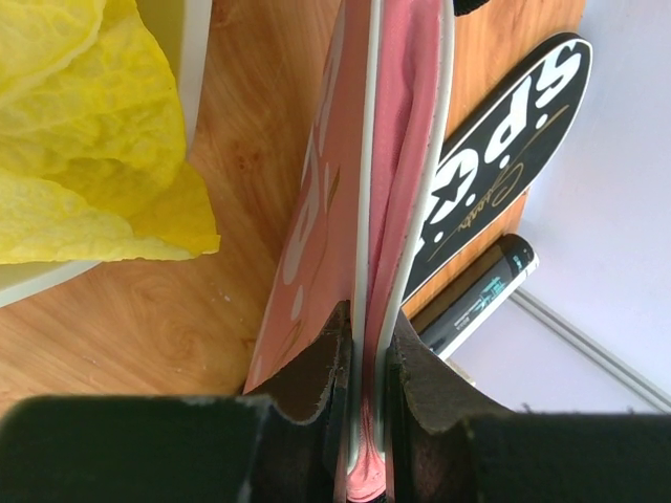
Q: How far into the scene is the surface at (191, 287), counting from the camera, in cm? Leave out the unit.
A: 33.5
Q: What's the camera's distance to the bag @ (392, 158), in cm? Leave out the unit.
A: 11.4
Q: depth from camera for the surface at (200, 281)
I need it in cm. Leave out the unit.
A: 33.8
Q: From this vantage point, how far off is the surface at (306, 41), in cm? Leave out the unit.
A: 27.3
Q: Tell me the distance from the viewpoint to the surface at (621, 411). I need it in cm. Leave out the unit.
A: 85.3
Q: Which is closest to the camera between the surface at (14, 279) and the surface at (541, 324)?
A: surface at (14, 279)
Q: Work out how far the surface at (670, 71) is from the camera's viewpoint. I need it in cm. Leave out the unit.
A: 47.7
